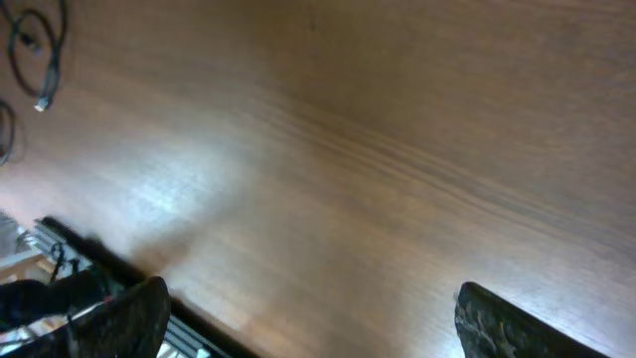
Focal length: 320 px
From the lens, the surface at 525,20 is about 26.5 centimetres away.
From the viewpoint of this photo, the surface at 553,106 is 26.7 centimetres away.
A string stretched from the surface at 500,181 to the surface at 514,134 would measure 4.3 centimetres.
In this image, the depth of the surface at 500,181 is roughly 29.2 centimetres.
Seen from the camera, of the surface at 337,43 and the surface at 514,134 the further one is the surface at 337,43.
The 3D distance between the surface at 337,43 and the surface at 525,20 comes to 16.6 centimetres.
